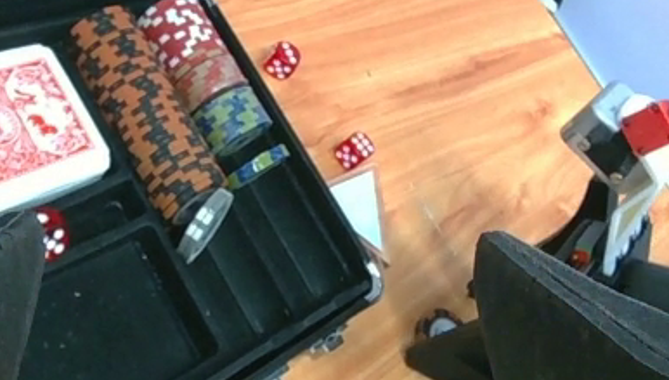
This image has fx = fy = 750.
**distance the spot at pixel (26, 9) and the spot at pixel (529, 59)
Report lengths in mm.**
447 mm

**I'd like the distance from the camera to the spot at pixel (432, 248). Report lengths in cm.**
49.2 cm

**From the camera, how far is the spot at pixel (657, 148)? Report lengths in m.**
0.330 m

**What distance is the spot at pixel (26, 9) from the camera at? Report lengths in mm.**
342 mm

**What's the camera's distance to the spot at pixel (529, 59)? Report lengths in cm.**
65.9 cm

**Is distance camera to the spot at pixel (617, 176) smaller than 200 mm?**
no

